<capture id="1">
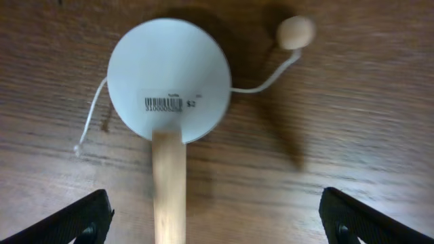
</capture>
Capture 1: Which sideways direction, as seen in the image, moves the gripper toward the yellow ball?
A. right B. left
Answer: A
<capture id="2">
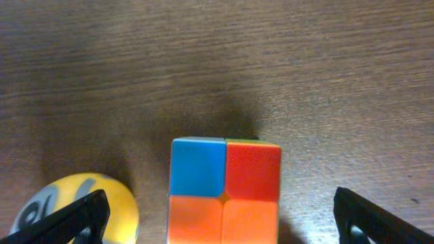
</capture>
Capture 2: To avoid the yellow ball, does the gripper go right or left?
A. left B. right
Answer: B
